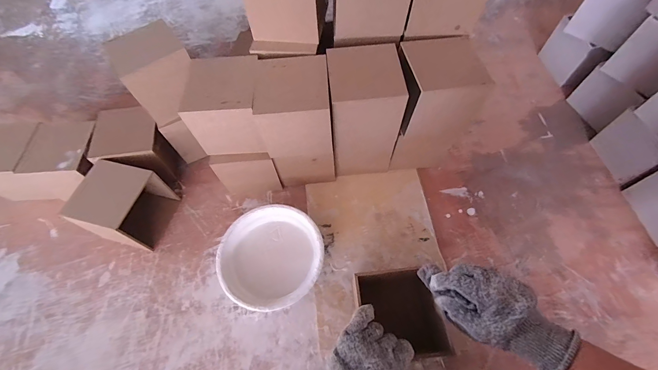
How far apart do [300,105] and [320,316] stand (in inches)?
13.18

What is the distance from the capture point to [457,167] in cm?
61.0

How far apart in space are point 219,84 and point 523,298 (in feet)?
1.605

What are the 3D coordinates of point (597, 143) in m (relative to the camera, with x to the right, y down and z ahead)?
(0.552, -0.085, 0.607)

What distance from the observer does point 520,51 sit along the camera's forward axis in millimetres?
775

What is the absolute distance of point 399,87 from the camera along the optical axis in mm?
425

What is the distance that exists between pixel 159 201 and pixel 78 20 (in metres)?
0.775

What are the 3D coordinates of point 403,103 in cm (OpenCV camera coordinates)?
(10.7, -11.7, 42.5)

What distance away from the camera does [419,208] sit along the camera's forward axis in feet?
1.873

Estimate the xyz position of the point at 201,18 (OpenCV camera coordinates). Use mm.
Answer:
(-379, -496, 883)

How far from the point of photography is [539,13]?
85.1cm

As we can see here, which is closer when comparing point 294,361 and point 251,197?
point 294,361

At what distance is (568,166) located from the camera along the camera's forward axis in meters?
0.603

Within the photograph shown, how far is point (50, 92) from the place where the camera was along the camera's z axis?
0.770 meters

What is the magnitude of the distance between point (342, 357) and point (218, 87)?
16.00 inches

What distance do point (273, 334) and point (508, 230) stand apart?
456mm

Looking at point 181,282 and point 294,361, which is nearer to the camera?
point 294,361

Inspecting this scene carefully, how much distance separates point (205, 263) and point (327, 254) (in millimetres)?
223

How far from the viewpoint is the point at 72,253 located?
0.550m

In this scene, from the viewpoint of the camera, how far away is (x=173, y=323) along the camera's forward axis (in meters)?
0.492

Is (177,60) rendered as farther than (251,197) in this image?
No
